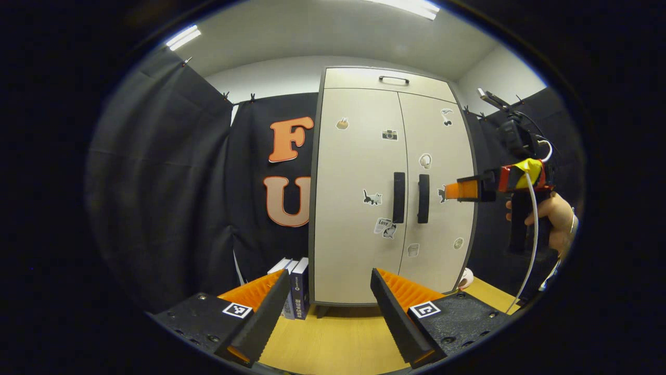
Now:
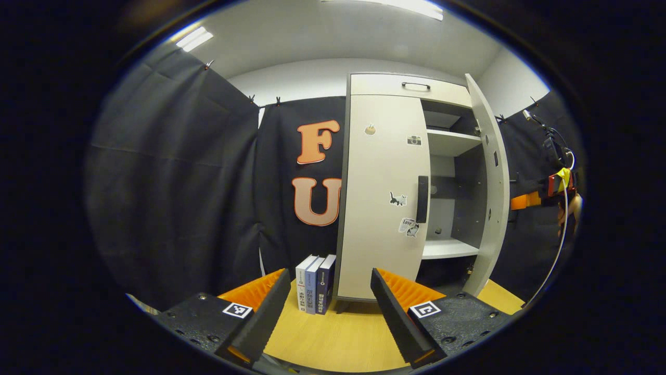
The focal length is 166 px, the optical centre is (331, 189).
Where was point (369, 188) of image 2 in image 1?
[340, 186]
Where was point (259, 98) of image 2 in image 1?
[233, 95]
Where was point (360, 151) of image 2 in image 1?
[331, 146]
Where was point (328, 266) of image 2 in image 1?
[301, 271]
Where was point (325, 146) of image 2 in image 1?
[298, 143]
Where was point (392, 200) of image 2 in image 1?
[366, 199]
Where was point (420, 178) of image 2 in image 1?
[396, 174]
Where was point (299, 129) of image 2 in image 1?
[272, 126]
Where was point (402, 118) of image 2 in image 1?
[378, 112]
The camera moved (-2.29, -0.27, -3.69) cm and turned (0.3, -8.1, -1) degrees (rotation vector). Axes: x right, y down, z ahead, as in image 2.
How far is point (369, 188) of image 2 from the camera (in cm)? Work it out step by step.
Match in image 1: (340, 186)
Lens distortion: small
With the camera's turn undone = (340, 186) rotated by (-0.3, 8.1, 1) degrees = (364, 187)
Disparity in x = 364 - 369 = -5 px, too small to triangulate
Estimated depth: about 48.4 cm
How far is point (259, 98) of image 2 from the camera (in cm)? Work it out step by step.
Match in image 1: (233, 95)
Lens distortion: too large to triangulate
Estimated depth: about 118.7 cm
